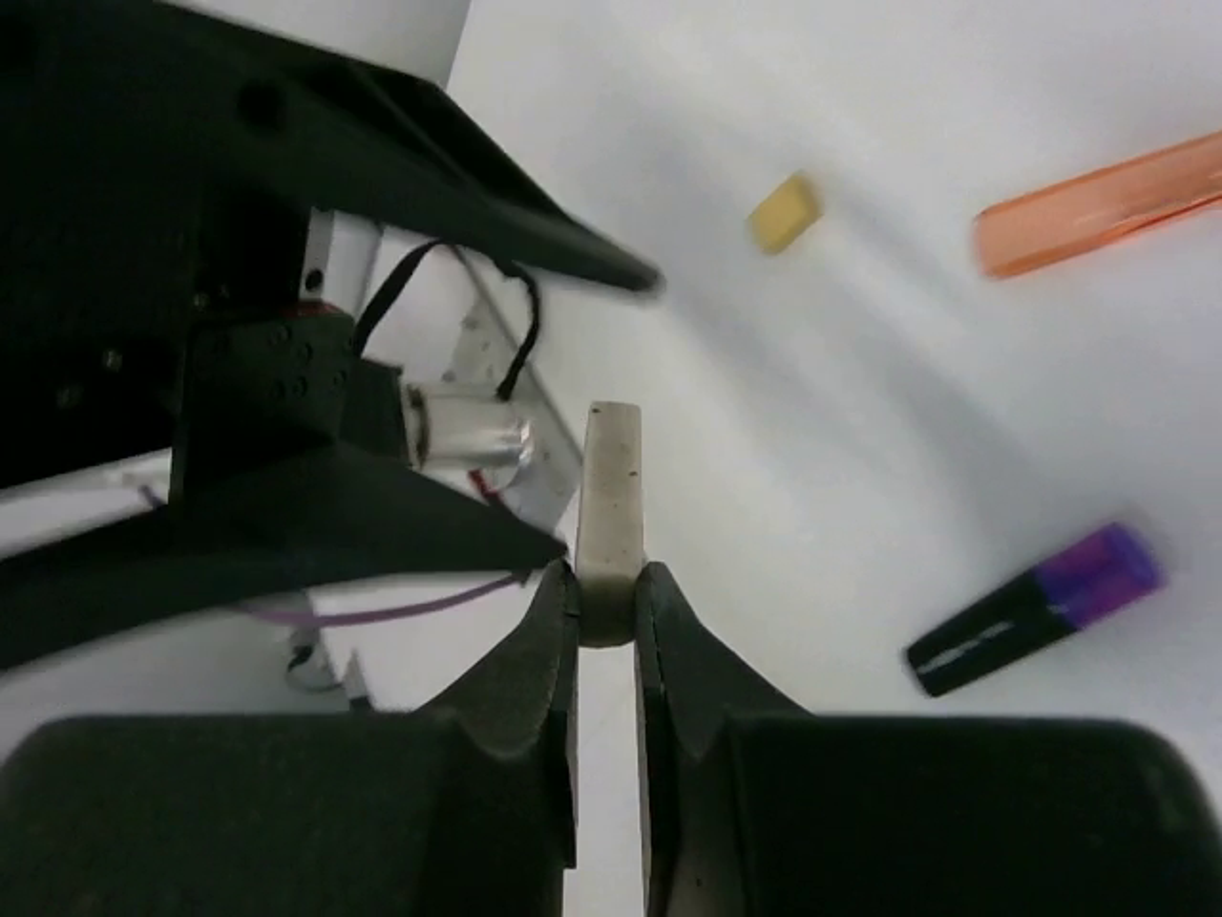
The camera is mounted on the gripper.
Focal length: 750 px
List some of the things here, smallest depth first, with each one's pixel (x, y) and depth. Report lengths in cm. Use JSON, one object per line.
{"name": "orange plastic object", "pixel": [1093, 211], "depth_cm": 25.3}
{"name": "black and purple cylinder", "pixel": [1108, 570], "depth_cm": 25.4}
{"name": "small yellow block", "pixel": [793, 207], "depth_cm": 35.3}

